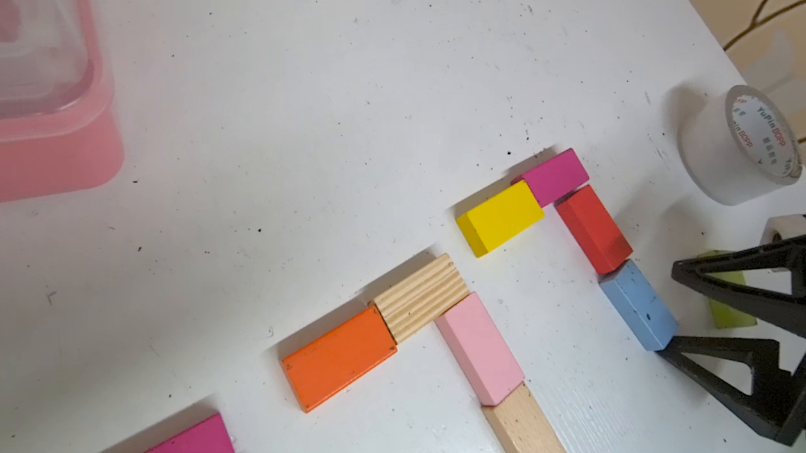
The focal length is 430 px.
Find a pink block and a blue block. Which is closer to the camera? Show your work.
Pink block: pixel (469, 330), depth ≈ 26.5 cm
Blue block: pixel (636, 301), depth ≈ 32.1 cm
Compare the depths: 26.5 < 32.1
Answer: pink block
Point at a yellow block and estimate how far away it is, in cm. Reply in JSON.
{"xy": [490, 223], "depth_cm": 29.5}
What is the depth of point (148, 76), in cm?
26.2
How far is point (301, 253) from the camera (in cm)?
26.0
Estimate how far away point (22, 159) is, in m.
0.186
